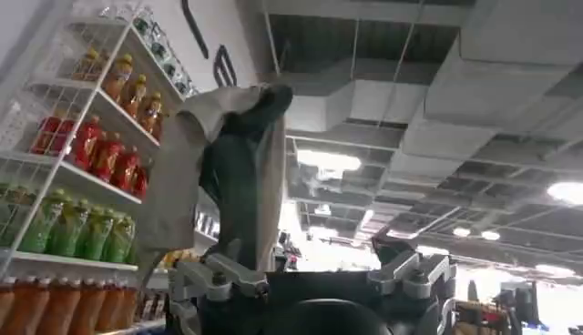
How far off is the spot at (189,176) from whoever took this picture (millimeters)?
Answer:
366mm
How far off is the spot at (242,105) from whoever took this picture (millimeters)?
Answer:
422mm
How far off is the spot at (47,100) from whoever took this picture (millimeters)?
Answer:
693mm
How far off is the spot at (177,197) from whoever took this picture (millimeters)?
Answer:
354mm
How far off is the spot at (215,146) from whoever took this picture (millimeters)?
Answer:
382mm
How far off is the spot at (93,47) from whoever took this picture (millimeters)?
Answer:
752mm
